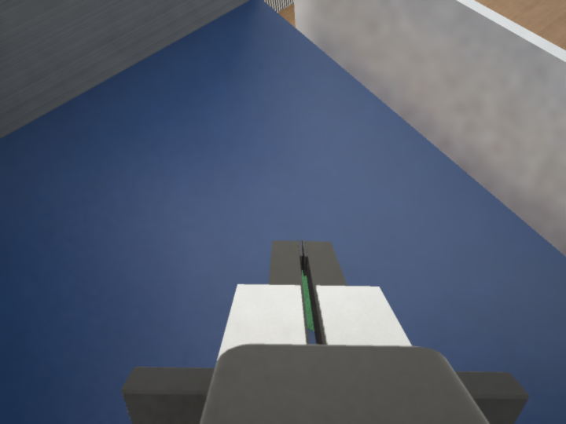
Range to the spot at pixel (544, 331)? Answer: 37.1 cm
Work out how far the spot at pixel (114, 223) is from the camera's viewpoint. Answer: 51.0 cm
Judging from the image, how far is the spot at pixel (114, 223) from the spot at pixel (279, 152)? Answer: 36.9 cm
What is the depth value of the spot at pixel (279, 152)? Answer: 52.8 cm
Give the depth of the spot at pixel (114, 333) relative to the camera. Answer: 43.4 cm
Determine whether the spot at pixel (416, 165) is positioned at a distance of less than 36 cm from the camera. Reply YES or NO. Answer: NO
